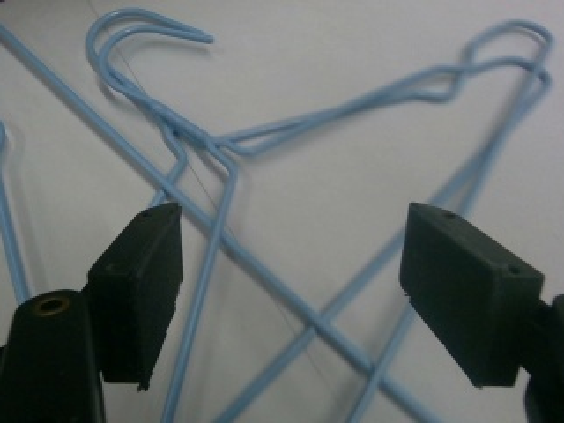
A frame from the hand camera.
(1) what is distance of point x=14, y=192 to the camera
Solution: approx. 0.171 m
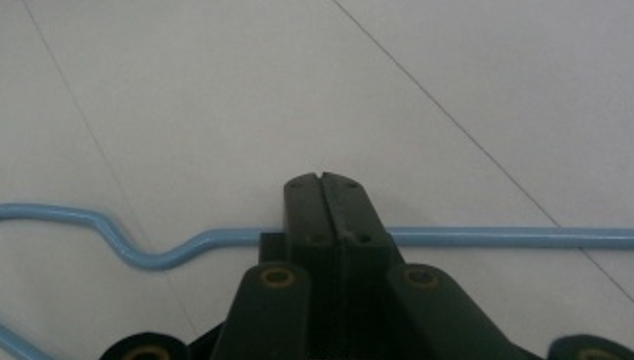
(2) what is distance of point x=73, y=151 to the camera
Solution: approx. 0.131 m
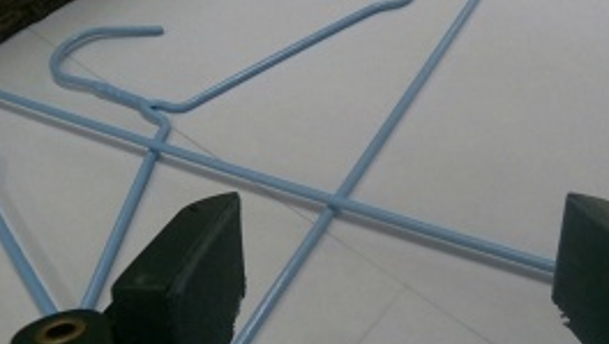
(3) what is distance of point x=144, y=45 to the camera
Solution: approx. 0.304 m
